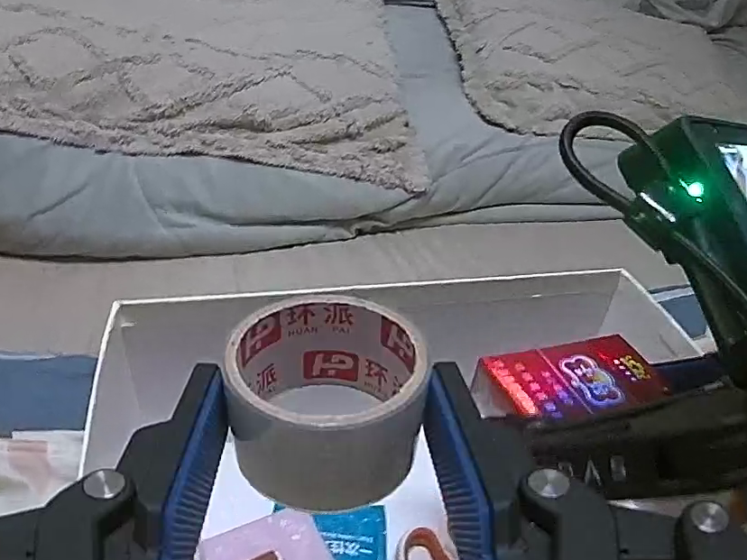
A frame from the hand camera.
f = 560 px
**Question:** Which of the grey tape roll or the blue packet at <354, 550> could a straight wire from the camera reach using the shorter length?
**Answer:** the grey tape roll

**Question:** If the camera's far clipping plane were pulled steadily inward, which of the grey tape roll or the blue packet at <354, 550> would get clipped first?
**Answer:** the blue packet

